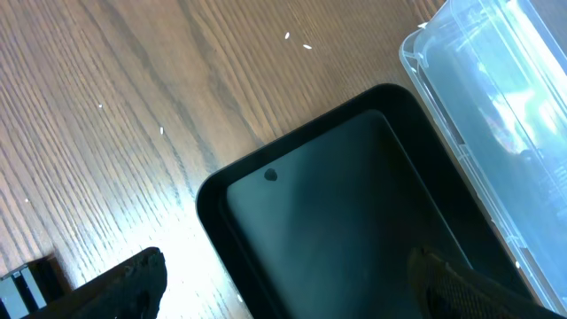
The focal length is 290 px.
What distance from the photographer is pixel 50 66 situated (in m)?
0.253

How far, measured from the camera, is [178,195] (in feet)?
0.817

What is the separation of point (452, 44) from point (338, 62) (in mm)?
111

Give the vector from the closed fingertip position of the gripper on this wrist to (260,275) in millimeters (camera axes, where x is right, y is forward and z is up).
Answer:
(-21, 150, -64)

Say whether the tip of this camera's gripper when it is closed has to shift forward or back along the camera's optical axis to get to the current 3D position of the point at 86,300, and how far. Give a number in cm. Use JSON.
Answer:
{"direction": "back", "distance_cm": 3.2}

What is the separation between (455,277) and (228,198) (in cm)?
20.1

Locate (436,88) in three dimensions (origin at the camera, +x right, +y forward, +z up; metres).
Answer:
(0.142, 0.269, 0.068)

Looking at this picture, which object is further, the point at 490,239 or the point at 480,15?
the point at 480,15

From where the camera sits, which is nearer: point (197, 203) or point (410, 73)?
point (197, 203)

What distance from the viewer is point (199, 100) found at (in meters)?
0.258

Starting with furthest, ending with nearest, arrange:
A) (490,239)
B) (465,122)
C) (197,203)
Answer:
1. (465,122)
2. (490,239)
3. (197,203)

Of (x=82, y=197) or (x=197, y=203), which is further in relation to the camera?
(x=82, y=197)

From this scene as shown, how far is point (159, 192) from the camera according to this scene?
24.8cm

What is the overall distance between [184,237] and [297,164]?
0.380ft

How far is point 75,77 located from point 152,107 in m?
0.074

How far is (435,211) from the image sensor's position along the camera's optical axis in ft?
0.849

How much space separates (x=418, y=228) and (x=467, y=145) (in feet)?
0.294

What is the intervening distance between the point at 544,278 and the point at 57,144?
0.448 metres

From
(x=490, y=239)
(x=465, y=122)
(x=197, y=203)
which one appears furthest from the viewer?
(x=465, y=122)

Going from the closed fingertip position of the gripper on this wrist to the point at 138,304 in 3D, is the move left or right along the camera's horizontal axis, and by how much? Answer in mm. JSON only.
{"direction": "left", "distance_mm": 42}

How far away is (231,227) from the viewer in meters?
0.246

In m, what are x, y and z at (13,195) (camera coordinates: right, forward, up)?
(-0.230, 0.240, -0.029)

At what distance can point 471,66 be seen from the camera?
0.891 feet

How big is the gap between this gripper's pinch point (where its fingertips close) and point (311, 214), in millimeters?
159

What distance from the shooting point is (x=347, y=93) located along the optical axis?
26.7cm

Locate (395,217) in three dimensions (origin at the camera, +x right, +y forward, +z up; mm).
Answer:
(98, 256, -51)

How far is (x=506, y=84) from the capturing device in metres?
0.272
